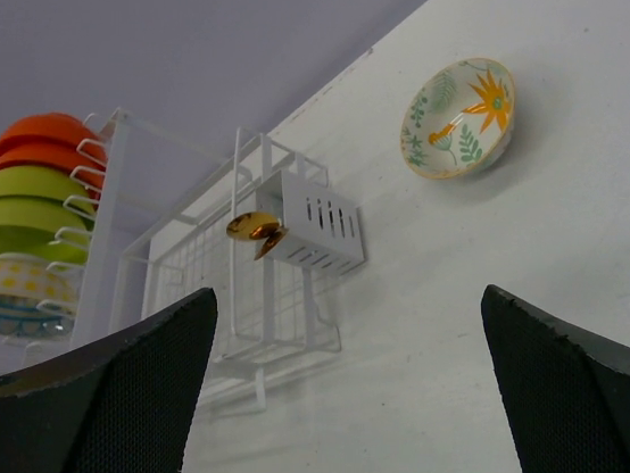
Seen from the camera, the gold utensil at column 257, row 225 lies at a depth of 39 cm.
Horizontally, the orange bowl at column 50, row 155 is offset from the gripper to the left.
The forward distance from the fingertips along the gripper's axis to the orange bowl at column 50, row 155 is 27 cm.
